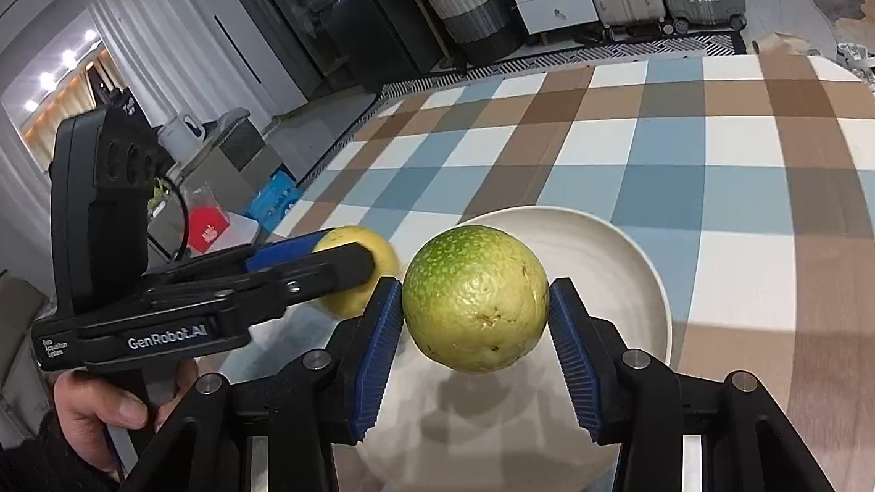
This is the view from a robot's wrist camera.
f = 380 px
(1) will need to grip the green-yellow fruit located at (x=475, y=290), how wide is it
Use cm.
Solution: 4.3
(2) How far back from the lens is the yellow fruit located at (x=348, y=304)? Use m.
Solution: 0.173
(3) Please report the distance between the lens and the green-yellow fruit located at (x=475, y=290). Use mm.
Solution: 101
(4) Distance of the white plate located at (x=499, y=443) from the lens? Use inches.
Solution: 6.7
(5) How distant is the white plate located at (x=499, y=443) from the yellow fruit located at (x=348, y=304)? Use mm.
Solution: 109
